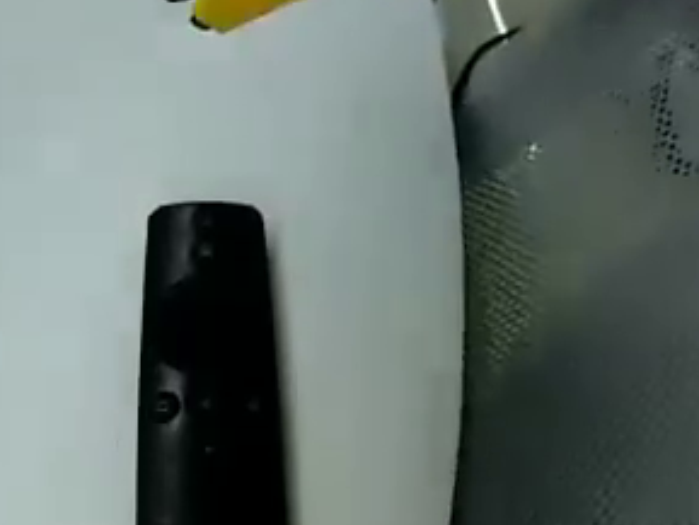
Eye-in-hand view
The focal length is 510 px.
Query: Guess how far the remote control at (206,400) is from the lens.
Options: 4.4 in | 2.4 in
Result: 4.4 in
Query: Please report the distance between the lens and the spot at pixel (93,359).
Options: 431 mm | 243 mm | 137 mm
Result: 137 mm
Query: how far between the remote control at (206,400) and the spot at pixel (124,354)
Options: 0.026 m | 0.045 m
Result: 0.045 m
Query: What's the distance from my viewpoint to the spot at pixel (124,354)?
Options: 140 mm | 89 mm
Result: 140 mm
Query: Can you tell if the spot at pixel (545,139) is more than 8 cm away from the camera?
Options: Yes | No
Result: Yes
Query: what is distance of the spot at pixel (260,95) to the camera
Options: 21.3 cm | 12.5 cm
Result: 21.3 cm
